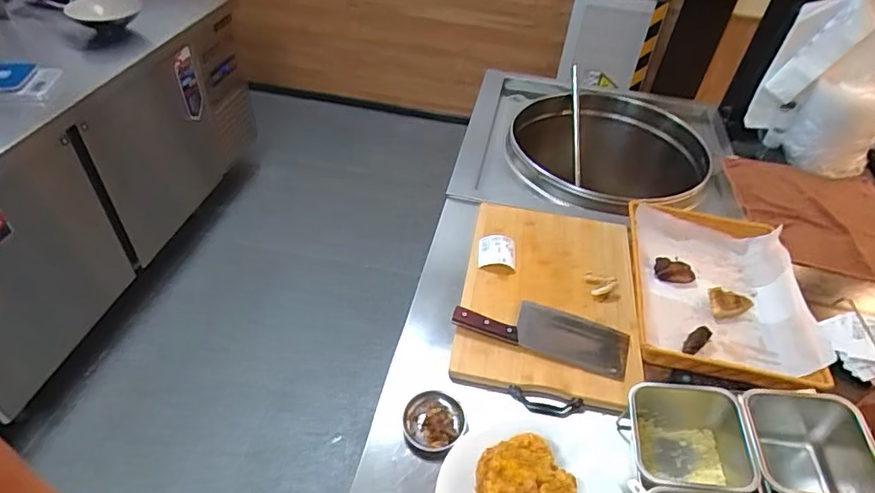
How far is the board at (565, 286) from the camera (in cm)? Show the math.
Opposite edges: (453, 333), (644, 370)
Real size ≈ 33.8 cm
Apparent size = sqrt((644 - 453)^2 + (370 - 333)^2) = 195 px
Focal length ≈ 530 px
Distance from the camera = focal length * real size / apparent size = 530 * 33.8 / 195 = 91.9 cm
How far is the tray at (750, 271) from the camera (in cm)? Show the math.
Opposite edges: (641, 355), (835, 355)
Real size ≈ 34.5 cm
Apparent size = 835 - 641 = 194 px
Distance from the camera = focal length * real size / apparent size = 530 * 34.5 / 194 = 94.3 cm
